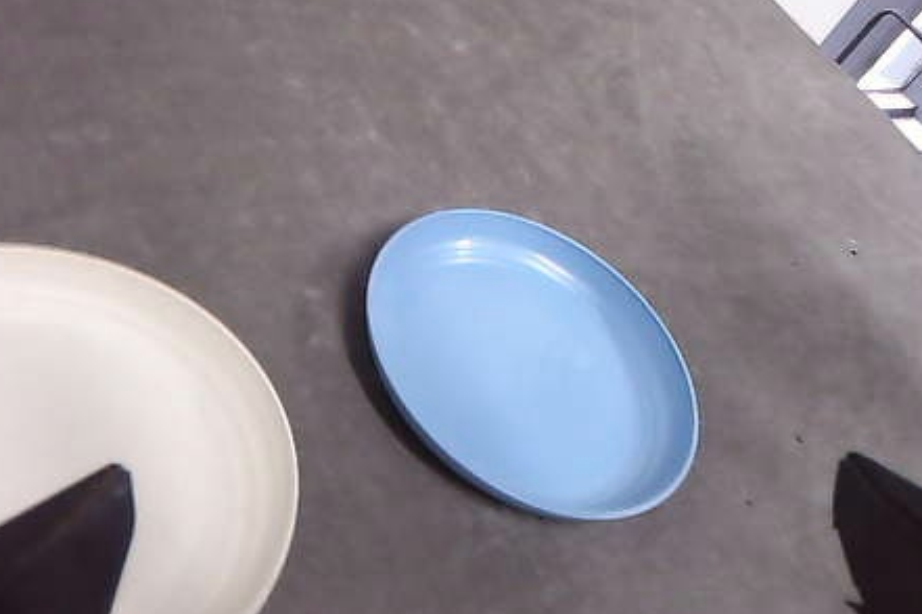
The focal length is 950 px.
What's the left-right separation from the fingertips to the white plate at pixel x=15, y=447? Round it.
18 centimetres to the left
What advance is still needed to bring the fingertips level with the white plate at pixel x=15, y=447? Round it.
About 22 centimetres
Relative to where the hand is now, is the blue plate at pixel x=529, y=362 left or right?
Right
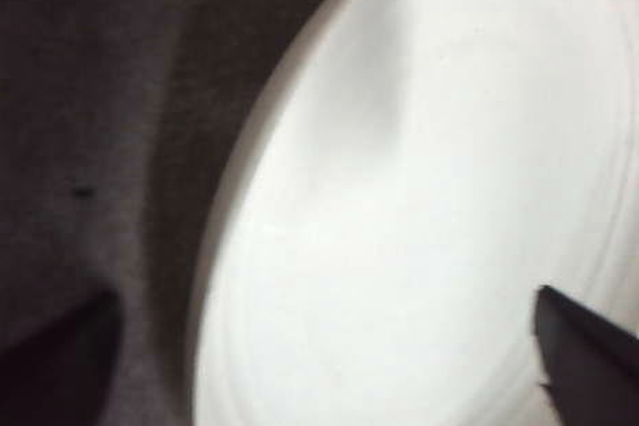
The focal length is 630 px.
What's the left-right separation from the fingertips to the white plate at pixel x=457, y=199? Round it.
4 centimetres to the right
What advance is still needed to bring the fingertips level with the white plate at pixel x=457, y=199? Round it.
About 7 centimetres
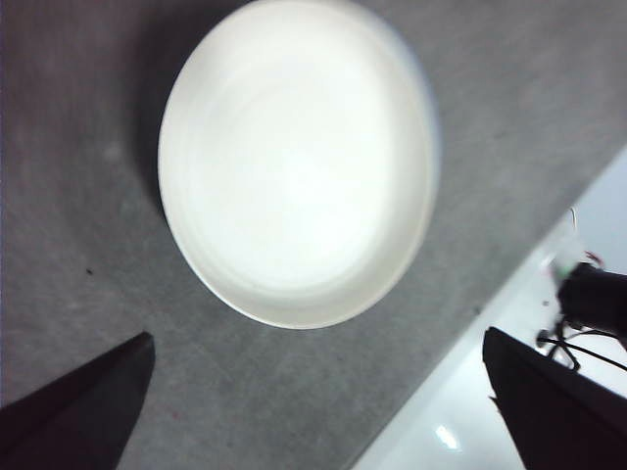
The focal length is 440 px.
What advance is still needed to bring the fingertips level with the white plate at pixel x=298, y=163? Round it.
About 20 centimetres
